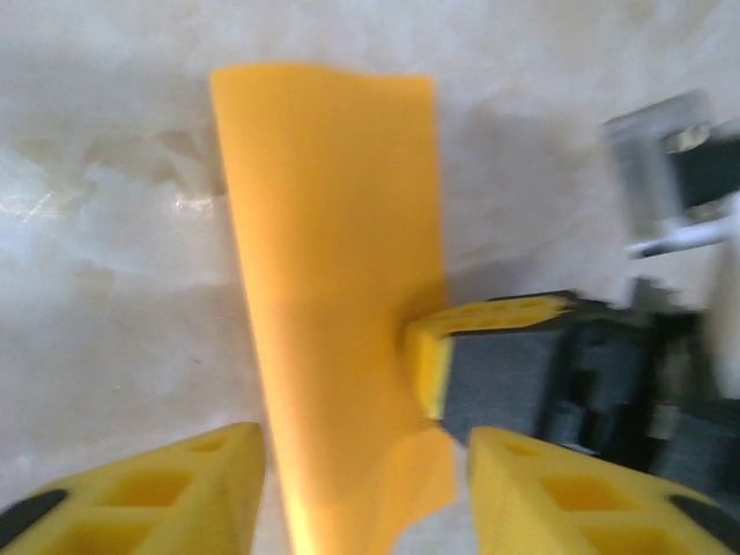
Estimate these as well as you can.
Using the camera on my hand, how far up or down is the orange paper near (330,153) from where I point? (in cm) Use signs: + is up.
+4.2
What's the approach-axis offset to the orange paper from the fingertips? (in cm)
9.4
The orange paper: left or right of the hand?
left
